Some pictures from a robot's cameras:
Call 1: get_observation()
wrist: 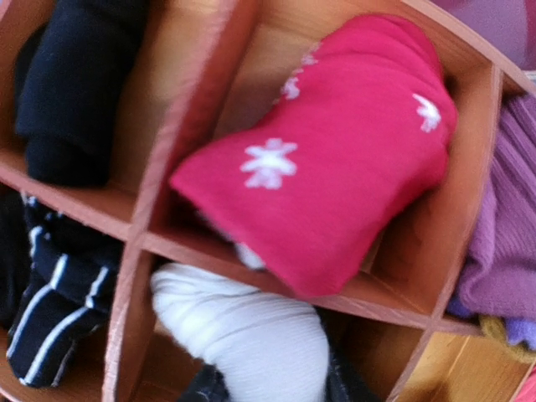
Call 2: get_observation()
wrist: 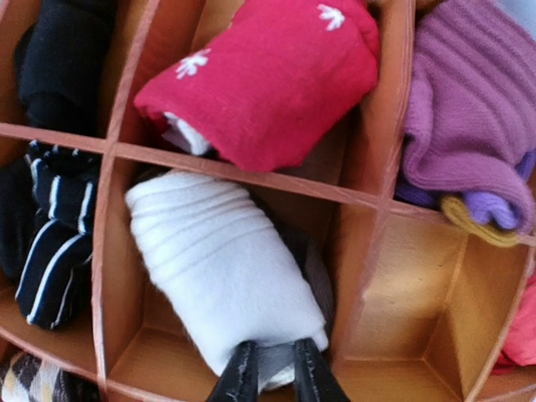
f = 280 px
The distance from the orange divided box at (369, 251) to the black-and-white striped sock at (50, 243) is eleven centimetres.
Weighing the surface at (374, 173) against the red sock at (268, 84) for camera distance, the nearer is the red sock at (268, 84).
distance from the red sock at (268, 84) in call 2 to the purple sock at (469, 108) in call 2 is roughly seven centimetres
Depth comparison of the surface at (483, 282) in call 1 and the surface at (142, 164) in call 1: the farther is the surface at (142, 164) in call 1.
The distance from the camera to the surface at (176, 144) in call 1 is six centimetres.
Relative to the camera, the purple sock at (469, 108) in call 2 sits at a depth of eight centimetres.
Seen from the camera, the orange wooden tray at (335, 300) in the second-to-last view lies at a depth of six centimetres.
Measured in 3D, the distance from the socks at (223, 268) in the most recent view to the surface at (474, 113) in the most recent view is ten centimetres.
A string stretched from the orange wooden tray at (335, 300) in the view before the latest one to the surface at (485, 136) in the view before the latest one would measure seven centimetres.
